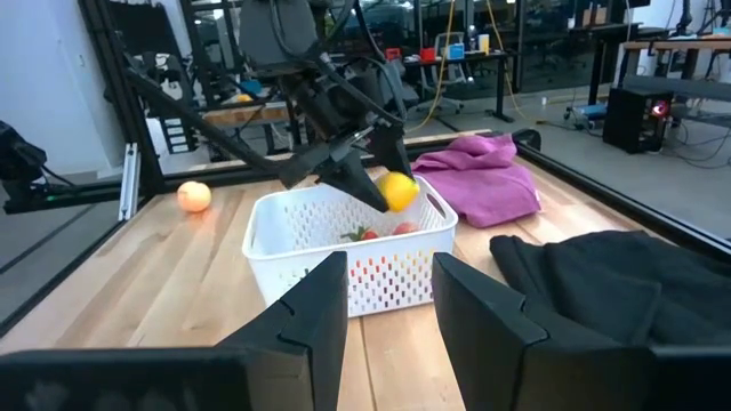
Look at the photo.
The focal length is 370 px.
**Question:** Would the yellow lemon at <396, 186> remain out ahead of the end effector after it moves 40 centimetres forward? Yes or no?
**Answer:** no

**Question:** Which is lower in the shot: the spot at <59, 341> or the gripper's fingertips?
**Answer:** the spot at <59, 341>

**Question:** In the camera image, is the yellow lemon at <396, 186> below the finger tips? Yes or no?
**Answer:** no

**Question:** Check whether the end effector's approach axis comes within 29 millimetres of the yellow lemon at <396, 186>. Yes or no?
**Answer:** no

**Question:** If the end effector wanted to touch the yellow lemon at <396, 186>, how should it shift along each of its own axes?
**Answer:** right 2.3 centimetres / down 6.3 centimetres / forward 27.3 centimetres

